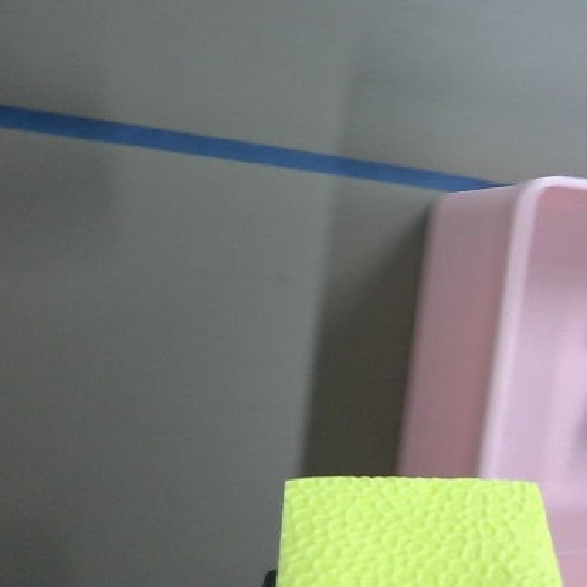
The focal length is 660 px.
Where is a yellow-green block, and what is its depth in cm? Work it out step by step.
Position in the image: (353, 530)
Edge pixels: (282, 531), (548, 531)
Size in pixels = 548 - 282 = 266 px
Real size ~ 5.9 cm
Depth = focal length * real size / size in pixels = 660 * 5.9 / 266 = 14.6 cm
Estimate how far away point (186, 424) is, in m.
0.330
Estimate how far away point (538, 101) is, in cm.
39.5
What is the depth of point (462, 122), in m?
0.379
